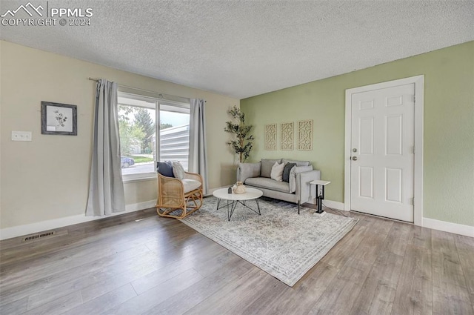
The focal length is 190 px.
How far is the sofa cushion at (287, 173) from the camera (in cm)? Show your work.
Endpoints: (291, 162), (283, 181)
True span ≈ 40.4 cm
Span in the image = √((291 − 283)² + (181 − 162)²) = 21 px
Distance = focal length × true span / span in the image = 190 × 40.4 / 21 = 365.5 cm
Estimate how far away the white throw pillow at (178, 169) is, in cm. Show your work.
Endpoints: (177, 161), (180, 179)
True span ≈ 32.4 cm
Span in the image = √((180 − 177)² + (179 − 161)²) = 18 px
Distance = focal length × true span / span in the image = 190 × 32.4 / 18 = 342.0 cm
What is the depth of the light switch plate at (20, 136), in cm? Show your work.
Endpoints: (11, 135), (31, 136)
True span ≈ 26.9 cm
Span in the image = √((31 − 11)² + (136 − 135)²) = 20 px
Distance = focal length × true span / span in the image = 190 × 26.9 / 20 = 255.6 cm
